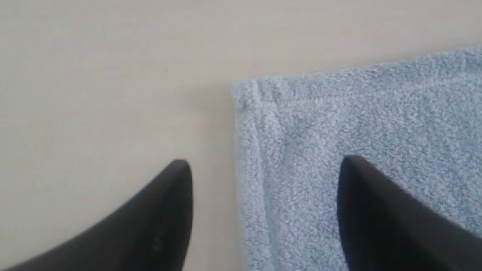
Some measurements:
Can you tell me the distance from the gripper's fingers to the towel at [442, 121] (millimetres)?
188 mm.
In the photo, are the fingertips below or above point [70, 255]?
Above.
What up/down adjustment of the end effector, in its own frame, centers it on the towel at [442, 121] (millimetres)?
Down: 38 mm.
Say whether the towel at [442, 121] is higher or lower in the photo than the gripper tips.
Higher.
